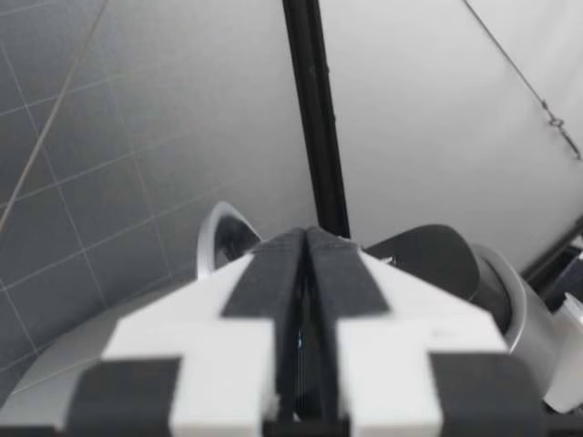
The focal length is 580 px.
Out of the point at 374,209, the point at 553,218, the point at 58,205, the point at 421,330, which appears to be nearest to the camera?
the point at 421,330

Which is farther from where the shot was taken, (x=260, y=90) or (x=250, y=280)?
(x=260, y=90)

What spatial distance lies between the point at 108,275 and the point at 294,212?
0.161 m

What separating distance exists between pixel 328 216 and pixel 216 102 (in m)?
0.146

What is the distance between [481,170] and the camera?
0.613 metres

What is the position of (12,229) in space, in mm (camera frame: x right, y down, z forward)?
(-171, 9, 334)

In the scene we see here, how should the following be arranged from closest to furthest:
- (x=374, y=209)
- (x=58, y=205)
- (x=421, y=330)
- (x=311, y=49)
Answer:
1. (x=421, y=330)
2. (x=58, y=205)
3. (x=311, y=49)
4. (x=374, y=209)

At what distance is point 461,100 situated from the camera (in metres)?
0.555

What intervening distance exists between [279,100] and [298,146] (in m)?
0.043

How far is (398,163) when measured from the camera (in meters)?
0.527

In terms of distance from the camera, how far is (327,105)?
1.475ft

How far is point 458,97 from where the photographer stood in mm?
551

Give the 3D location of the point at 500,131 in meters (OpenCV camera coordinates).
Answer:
(0.202, -0.088, 0.613)

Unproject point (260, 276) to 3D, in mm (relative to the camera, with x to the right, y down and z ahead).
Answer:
(-7, 9, 87)

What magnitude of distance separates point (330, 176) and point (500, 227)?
0.955 feet

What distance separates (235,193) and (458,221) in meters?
0.284

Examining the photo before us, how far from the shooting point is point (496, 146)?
0.615 metres

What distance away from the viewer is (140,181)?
0.380 m

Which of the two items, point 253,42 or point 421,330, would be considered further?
point 253,42

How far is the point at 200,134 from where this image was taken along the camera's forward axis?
0.401m

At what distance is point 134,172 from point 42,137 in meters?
0.062

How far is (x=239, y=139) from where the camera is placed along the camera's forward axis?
0.423 metres
